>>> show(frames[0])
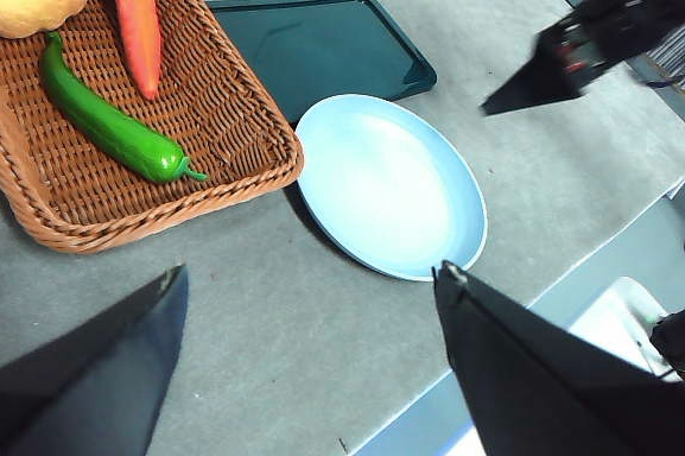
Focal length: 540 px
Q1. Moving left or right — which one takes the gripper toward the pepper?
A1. left

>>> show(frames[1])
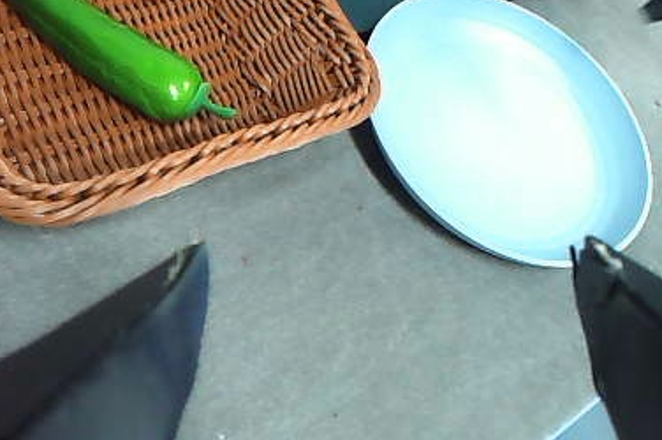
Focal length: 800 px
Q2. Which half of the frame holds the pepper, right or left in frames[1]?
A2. left

